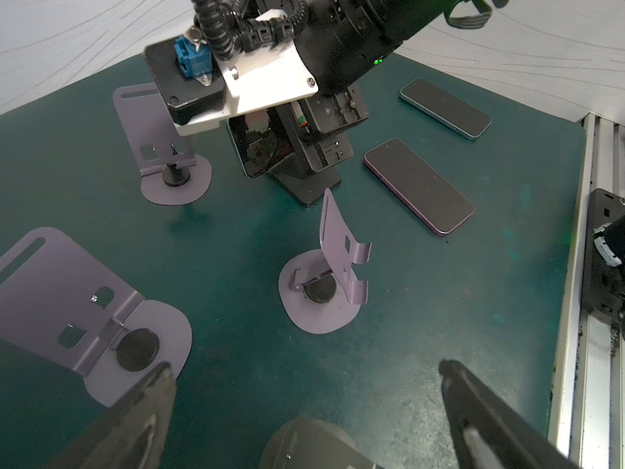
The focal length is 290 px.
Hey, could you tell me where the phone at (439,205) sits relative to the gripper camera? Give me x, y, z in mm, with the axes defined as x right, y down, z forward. (169, -12, 367)
